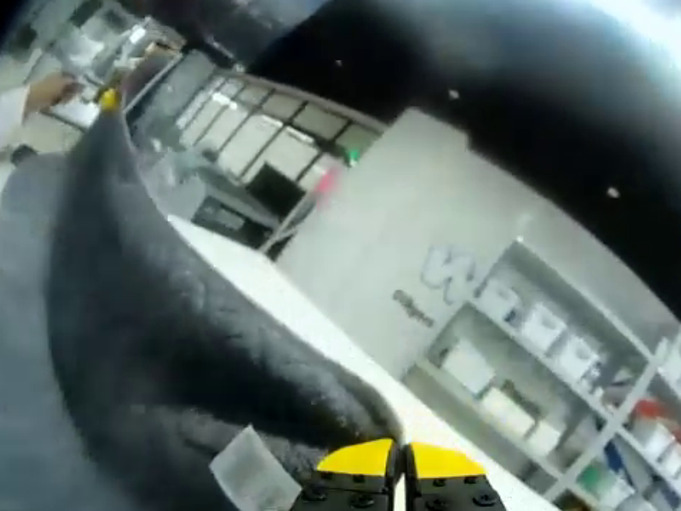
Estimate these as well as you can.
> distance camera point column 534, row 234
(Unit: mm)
2370 mm
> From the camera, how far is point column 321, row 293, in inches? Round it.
114 in
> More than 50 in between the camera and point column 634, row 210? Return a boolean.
true
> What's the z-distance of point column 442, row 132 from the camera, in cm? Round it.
286 cm
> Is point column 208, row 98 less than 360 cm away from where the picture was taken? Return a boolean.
false
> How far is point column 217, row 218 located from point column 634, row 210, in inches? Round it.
135 in
